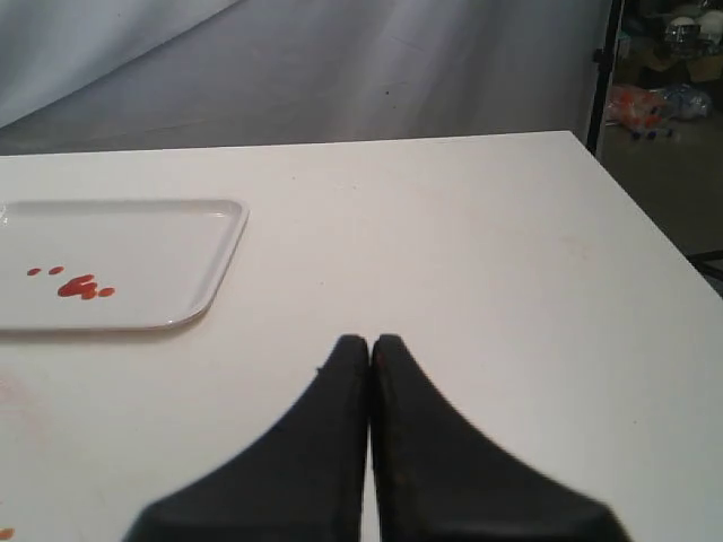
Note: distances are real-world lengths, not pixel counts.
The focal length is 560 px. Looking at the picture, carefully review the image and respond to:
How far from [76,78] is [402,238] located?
104.3 cm

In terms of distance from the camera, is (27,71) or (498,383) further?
(27,71)

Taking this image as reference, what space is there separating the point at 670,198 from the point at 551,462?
7.359ft

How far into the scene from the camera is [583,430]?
34.8cm

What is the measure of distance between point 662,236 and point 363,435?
1.727 ft

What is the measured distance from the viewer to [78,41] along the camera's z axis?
120.9cm

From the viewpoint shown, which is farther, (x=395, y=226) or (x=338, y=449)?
(x=395, y=226)

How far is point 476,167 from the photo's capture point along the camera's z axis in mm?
676

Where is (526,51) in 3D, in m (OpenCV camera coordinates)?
(0.389, -0.462, 1.310)

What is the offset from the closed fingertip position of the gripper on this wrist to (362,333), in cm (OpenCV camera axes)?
(0.0, 3.1, 30.6)

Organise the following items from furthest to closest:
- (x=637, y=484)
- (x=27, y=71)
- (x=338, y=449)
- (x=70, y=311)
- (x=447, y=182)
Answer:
(x=27, y=71) → (x=447, y=182) → (x=70, y=311) → (x=637, y=484) → (x=338, y=449)

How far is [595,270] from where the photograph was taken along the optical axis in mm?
490

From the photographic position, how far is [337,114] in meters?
1.35

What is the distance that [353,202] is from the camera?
1.994 feet

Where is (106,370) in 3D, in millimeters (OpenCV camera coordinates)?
(-181, 87, 400)

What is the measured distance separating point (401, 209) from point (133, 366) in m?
0.31

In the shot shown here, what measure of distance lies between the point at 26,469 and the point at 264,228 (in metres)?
0.29

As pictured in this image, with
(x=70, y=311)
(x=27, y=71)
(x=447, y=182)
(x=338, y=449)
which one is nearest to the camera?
(x=338, y=449)

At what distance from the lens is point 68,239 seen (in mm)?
553

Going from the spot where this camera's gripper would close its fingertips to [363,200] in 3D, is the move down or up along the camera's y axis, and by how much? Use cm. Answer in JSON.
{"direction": "up", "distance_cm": 8.7}

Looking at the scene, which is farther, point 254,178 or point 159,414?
point 254,178

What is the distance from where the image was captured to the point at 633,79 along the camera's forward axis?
11.446 feet

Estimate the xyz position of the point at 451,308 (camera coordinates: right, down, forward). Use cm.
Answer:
(7.4, 4.8, 45.0)

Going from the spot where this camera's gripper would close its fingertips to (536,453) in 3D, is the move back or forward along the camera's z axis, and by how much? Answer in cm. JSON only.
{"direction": "forward", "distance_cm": 21.4}

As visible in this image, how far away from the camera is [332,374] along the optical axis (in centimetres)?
9.7

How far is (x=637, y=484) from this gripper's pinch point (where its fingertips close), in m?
0.27

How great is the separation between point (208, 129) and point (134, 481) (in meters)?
1.14
